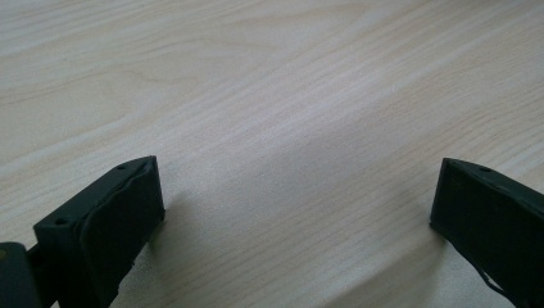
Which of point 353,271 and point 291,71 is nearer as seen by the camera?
point 353,271

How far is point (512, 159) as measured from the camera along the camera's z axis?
10.6cm

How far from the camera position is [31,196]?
0.333ft

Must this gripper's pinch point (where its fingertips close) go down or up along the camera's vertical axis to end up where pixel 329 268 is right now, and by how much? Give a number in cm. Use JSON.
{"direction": "down", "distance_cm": 3.0}

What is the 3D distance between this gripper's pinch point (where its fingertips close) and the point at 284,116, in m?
0.02

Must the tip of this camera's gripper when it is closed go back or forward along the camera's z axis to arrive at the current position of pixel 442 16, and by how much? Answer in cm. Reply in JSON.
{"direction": "forward", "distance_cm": 2.7}

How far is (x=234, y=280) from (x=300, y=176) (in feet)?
0.14

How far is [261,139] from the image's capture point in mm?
111

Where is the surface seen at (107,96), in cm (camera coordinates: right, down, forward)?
(-7.2, -2.5, 12.1)

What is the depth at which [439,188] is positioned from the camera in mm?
82

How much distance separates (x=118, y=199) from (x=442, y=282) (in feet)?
0.32

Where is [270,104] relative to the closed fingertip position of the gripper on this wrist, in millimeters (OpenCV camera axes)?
(-10, -28, 5)

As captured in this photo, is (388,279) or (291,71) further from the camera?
(291,71)

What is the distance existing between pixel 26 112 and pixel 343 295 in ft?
0.48

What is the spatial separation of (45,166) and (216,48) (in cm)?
8.6

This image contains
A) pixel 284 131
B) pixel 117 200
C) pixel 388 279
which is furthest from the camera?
pixel 284 131

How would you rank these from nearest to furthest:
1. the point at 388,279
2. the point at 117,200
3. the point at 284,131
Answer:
1. the point at 117,200
2. the point at 388,279
3. the point at 284,131

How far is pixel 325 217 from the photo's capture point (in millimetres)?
98

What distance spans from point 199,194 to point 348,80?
0.262 feet

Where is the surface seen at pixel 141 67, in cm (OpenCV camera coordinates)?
(-6.0, -4.0, 12.8)

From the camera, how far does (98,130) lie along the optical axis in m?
0.11

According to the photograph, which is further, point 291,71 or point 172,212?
point 291,71

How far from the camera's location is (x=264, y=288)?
88mm

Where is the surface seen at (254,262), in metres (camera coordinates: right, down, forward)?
(-0.006, 0.036, 0.091)

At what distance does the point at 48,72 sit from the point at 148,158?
3.52 inches

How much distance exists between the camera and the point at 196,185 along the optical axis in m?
0.10

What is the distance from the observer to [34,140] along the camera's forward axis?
112 millimetres
